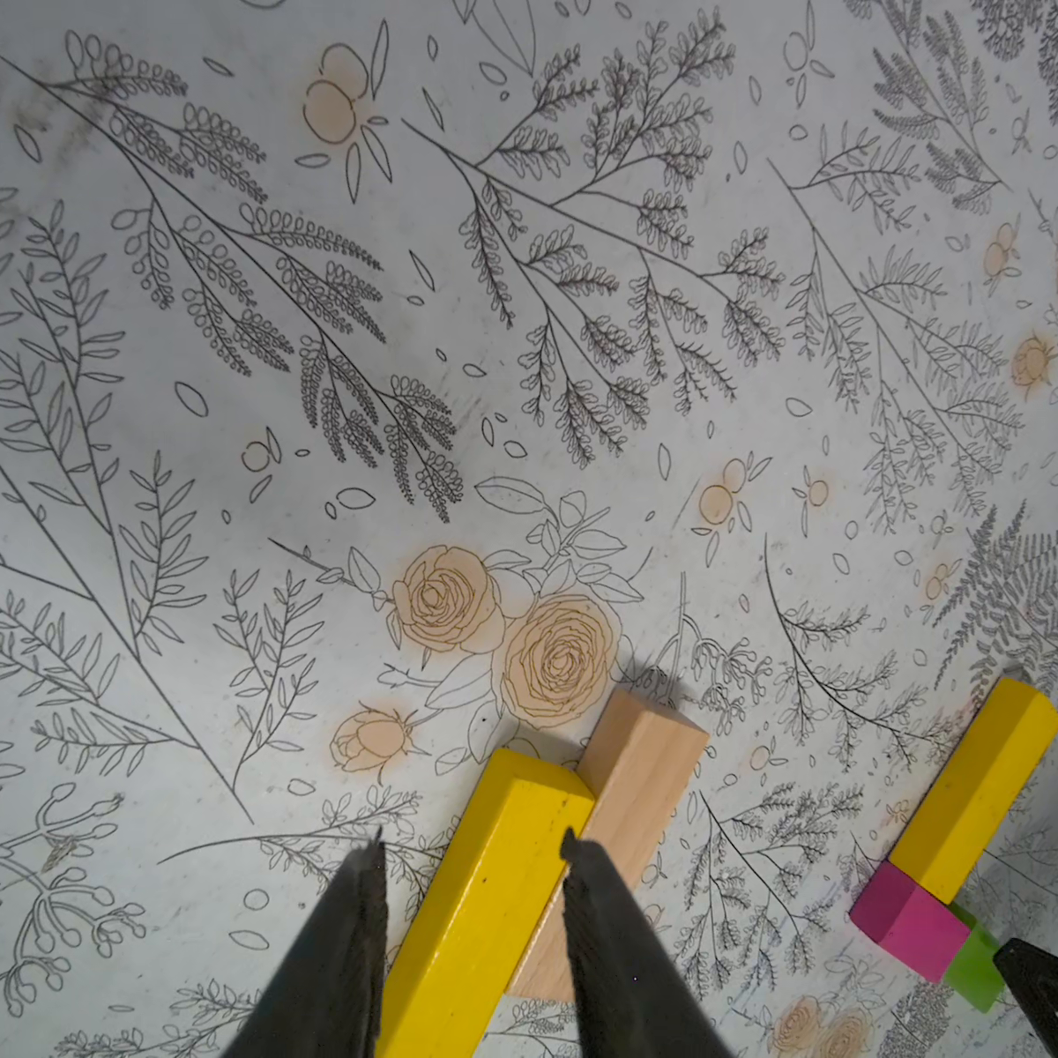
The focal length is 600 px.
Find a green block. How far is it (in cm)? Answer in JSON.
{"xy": [970, 975], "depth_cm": 28.0}
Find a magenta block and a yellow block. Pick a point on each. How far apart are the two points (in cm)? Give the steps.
Magenta block: pixel (899, 912), depth ≈ 24.7 cm
Yellow block: pixel (970, 799), depth ≈ 24.8 cm
Gap in the image plane ≈ 5.3 cm
Depth gap = 24.8 - 24.7 = 0.1 cm
Straight-line distance = √(gap in the image plane² + depth gap²) = √(5.3² + 0.1²) = 5.3 cm
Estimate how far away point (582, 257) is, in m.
0.148
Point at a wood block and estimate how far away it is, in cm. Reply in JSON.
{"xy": [641, 758], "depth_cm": 17.3}
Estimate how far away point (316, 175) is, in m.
0.123
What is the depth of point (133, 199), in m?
0.113
